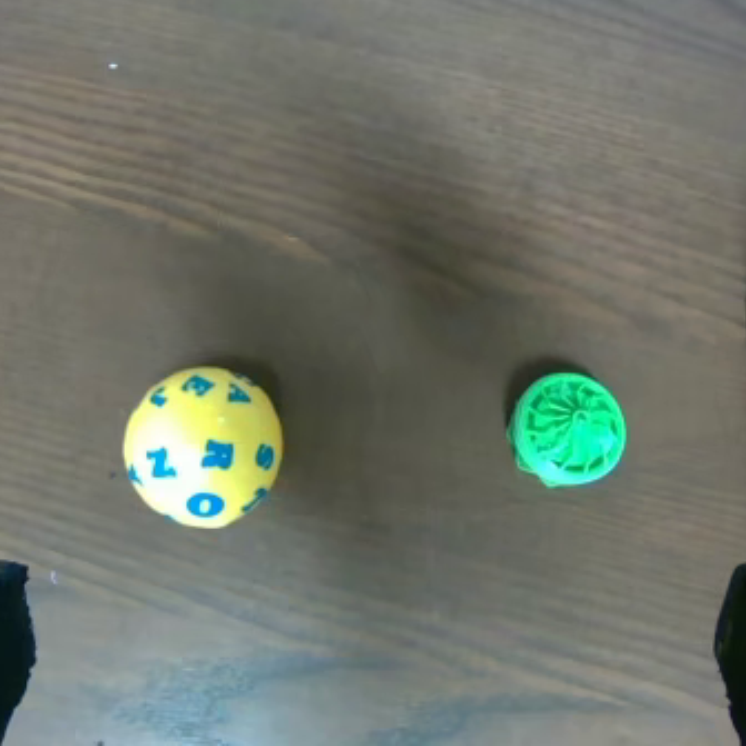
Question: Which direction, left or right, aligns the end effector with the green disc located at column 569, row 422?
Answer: Right, judging by the image.

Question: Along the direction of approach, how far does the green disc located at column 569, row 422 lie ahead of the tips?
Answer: Around 207 mm forward.

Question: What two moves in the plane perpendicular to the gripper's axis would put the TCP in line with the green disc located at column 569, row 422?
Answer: Move 92 mm right and 102 mm down.

